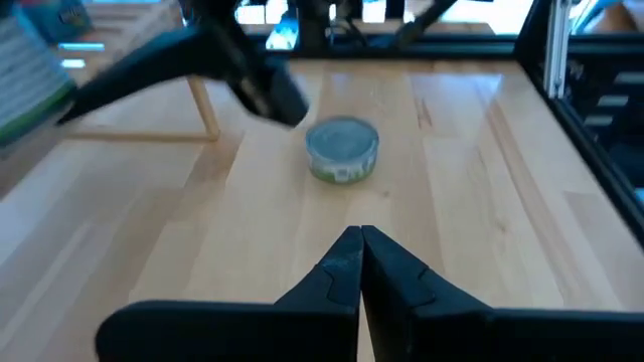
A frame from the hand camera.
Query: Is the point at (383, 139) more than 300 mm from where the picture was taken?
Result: yes
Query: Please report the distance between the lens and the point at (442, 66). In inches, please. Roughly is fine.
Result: about 21 in
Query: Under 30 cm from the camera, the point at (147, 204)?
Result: no
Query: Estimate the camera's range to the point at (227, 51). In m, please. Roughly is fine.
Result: about 0.15 m
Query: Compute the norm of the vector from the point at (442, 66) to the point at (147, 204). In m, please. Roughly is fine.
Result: about 0.49 m
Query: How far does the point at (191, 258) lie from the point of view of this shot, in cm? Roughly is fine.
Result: about 31 cm
